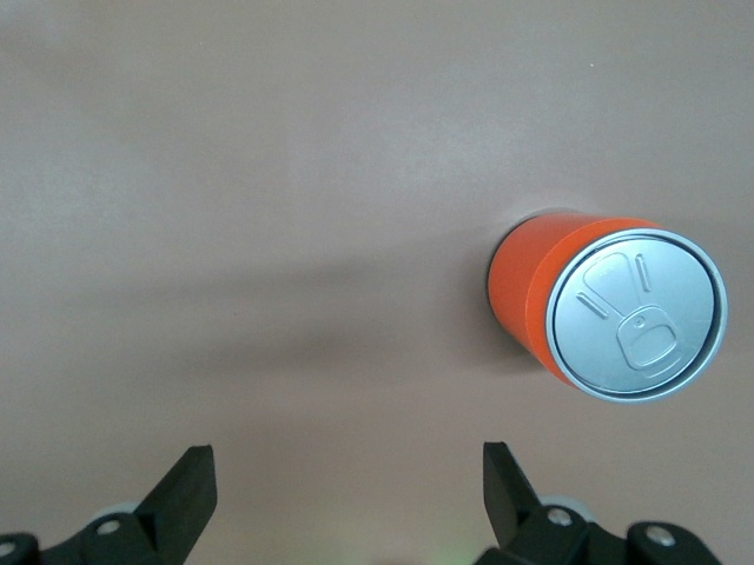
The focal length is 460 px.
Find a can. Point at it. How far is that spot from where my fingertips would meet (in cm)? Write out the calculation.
Where the fingertips would meet: at (349, 450), depth ≈ 16.4 cm
Can: at (616, 300), depth ≈ 40.8 cm
Forward = object depth - fingertip depth = 40.8 - 16.4 = 24.4 cm
Right of the fingertips ≈ 22.4 cm
Down from the fingertips ≈ -4.5 cm
Straight-line distance = √(forward² + right² + down²) = √(24.4² + 22.4² + (-4.5)²) = 33.4 cm
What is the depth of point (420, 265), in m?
0.61
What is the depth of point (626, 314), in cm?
41.0
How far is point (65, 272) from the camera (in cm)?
62.2
